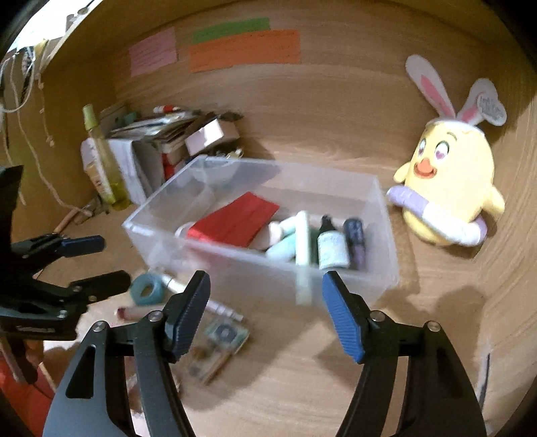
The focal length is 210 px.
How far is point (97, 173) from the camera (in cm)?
29.6
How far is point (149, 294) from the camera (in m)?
0.204
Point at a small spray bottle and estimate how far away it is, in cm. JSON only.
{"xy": [331, 245], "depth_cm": 19.4}
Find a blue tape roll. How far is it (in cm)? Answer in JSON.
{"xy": [148, 287], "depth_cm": 21.1}
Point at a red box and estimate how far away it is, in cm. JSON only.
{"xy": [235, 222], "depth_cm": 24.3}
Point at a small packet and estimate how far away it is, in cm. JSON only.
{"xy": [225, 336], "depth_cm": 16.1}
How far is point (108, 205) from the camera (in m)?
0.352
